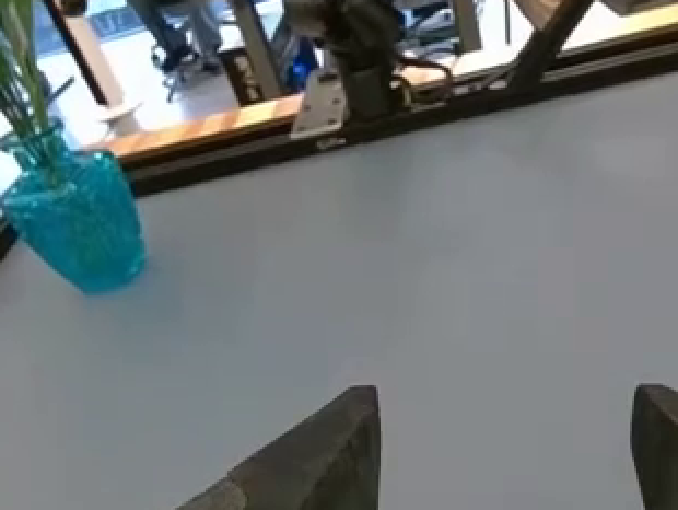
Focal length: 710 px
Seen from the camera, the teal vase at pixel column 66, row 204 lies at a depth of 20 inches.
The estimate for the length of the teal vase at pixel column 66, row 204 is 5 inches.
